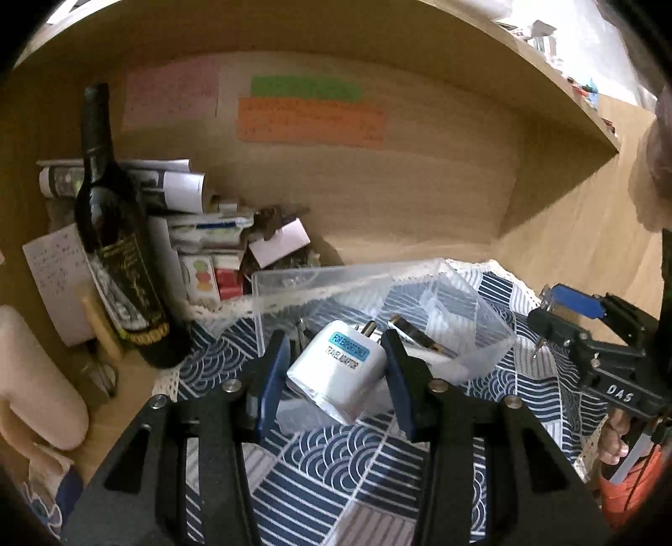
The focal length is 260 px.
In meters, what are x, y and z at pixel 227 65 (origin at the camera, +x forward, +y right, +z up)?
(0.222, -0.135, 0.256)

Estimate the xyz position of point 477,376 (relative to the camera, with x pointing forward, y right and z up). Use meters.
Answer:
(0.260, 0.171, -0.126)

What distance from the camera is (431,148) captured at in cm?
35.2

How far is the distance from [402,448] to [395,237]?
33.0 cm

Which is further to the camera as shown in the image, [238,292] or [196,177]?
[238,292]

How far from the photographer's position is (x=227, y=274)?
27.8 cm

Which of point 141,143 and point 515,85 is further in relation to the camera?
point 141,143

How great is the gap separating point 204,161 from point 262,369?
12.19 inches

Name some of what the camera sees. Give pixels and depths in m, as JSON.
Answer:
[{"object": "patterned blue-and-white cloth", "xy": [336, 470], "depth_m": 0.172}]

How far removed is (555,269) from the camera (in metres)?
0.346

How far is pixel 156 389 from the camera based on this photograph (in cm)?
20.2

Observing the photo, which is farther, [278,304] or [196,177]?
[278,304]

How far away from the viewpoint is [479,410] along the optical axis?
6.5cm

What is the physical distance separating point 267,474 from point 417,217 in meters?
0.417

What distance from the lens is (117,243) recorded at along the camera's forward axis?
0.146 meters

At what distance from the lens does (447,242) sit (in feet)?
1.537

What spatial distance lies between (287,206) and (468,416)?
34.7 centimetres

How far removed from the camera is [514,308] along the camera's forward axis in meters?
0.381
